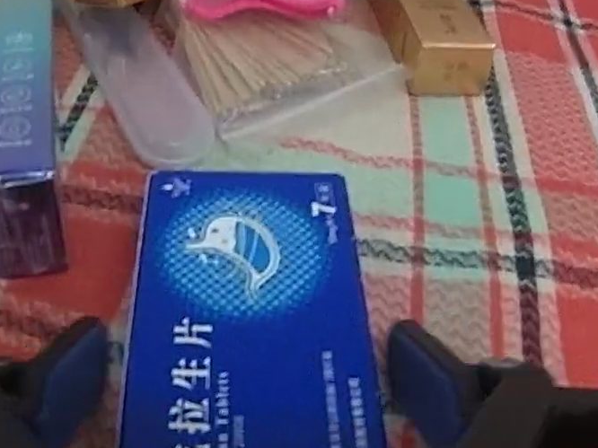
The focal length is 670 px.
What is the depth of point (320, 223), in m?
0.158
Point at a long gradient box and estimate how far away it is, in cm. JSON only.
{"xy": [17, 90], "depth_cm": 18.1}
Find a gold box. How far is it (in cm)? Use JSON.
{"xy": [441, 18], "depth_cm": 24.8}
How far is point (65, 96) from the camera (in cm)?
23.9
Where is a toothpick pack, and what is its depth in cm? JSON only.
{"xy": [279, 63], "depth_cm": 24.0}
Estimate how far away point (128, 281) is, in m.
0.180
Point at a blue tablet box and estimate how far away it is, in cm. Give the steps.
Position in the image: (252, 305)
Edges: (127, 342), (372, 343)
Span in pixels = sqrt((372 - 127)**2 + (343 - 342)**2) = 245 px
True span ~ 5.0 cm
Depth = focal length * true span / span in pixels = 670 * 5.0 / 245 = 13.7 cm
